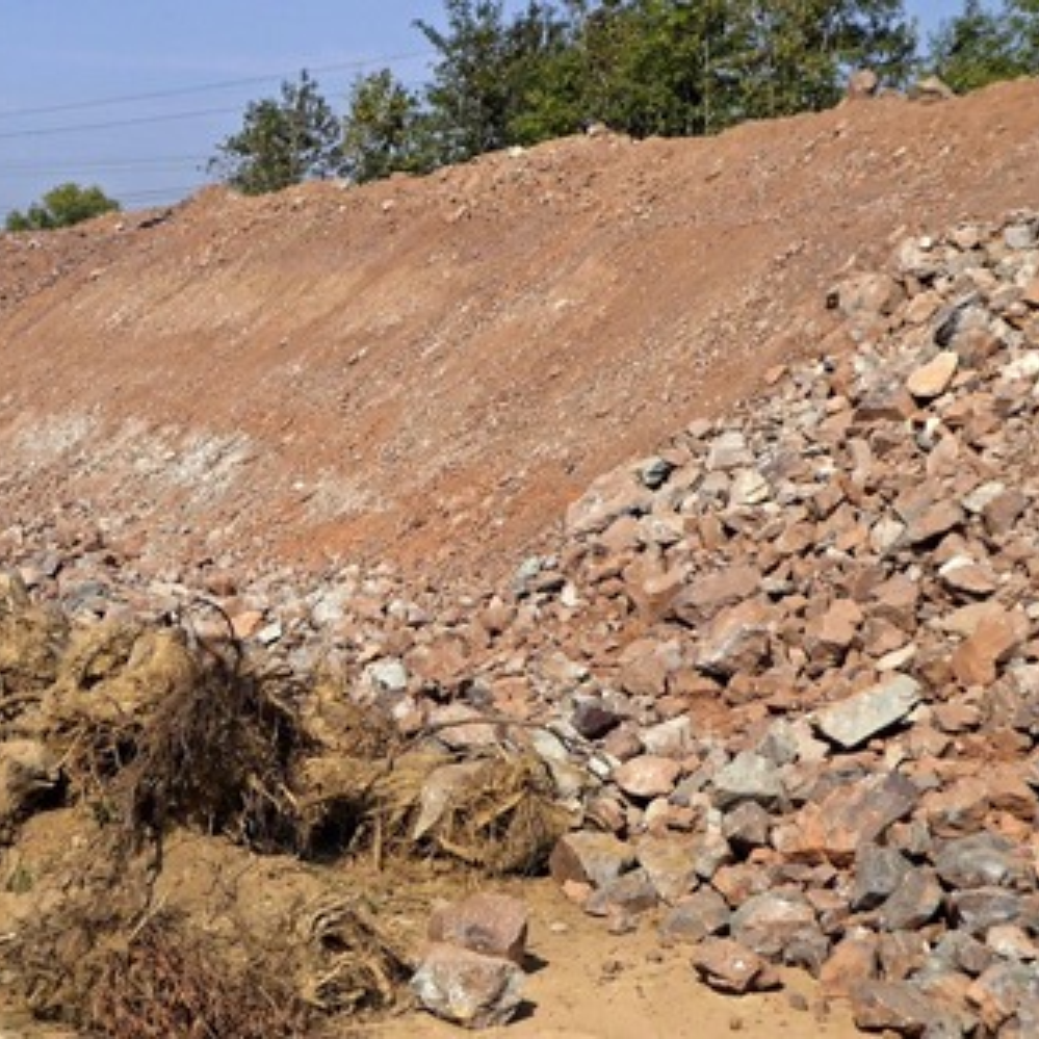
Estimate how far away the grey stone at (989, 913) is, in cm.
616.8
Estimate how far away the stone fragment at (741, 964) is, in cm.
640.6
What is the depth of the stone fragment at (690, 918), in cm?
685.9
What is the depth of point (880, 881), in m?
6.50
